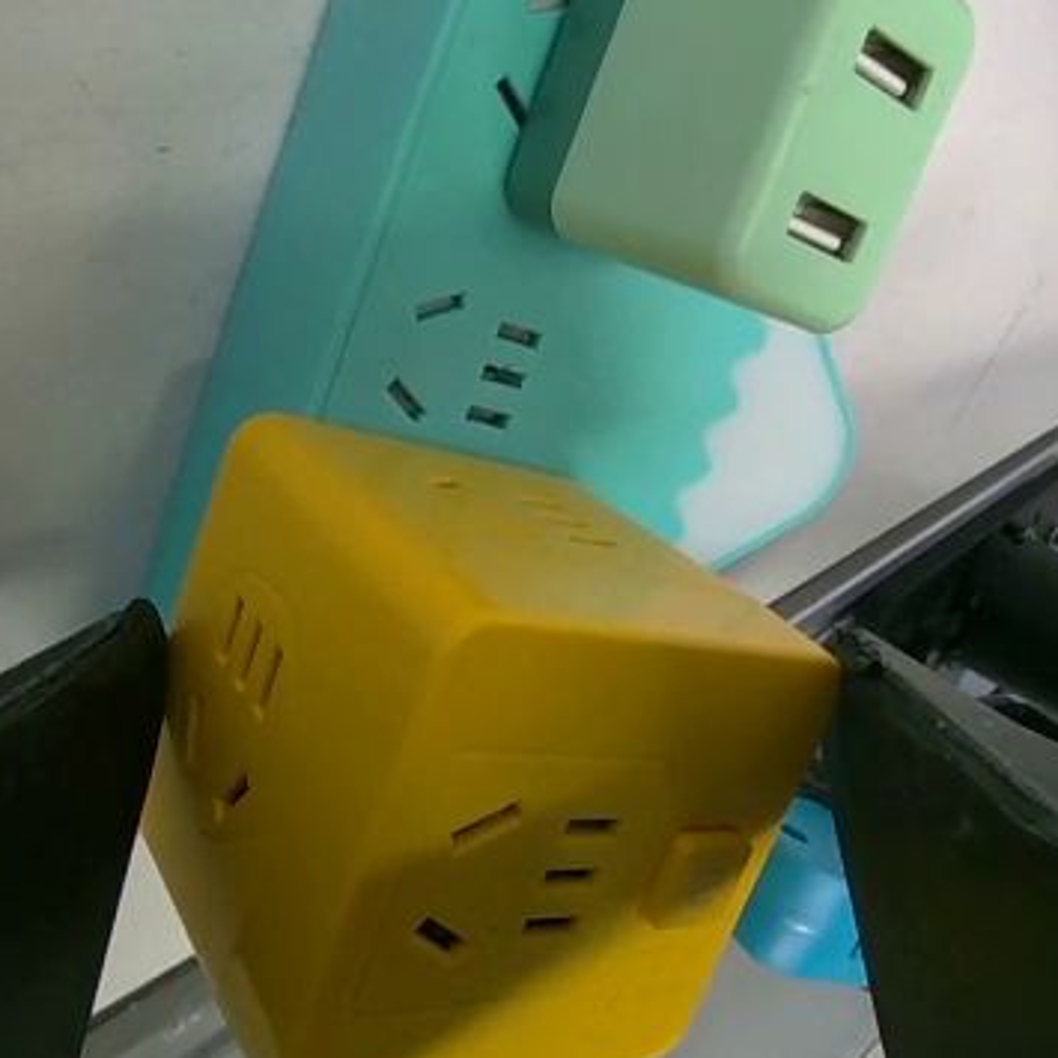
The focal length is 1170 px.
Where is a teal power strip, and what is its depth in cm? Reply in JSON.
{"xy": [403, 308], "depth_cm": 15.3}
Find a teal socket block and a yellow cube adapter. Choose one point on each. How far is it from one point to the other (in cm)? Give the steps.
Teal socket block: pixel (755, 75), depth ≈ 11.7 cm
Yellow cube adapter: pixel (490, 746), depth ≈ 11.2 cm
Offset in the image plane ≈ 7.1 cm
Depth offset = 11.7 - 11.2 = 0.5 cm
Straight-line distance = √(offset in the image plane² + depth offset²) = √(7.1² + 0.5²) = 7.1 cm
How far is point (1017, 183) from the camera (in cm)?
37.6
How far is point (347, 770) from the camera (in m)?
0.114
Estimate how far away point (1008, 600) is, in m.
0.476
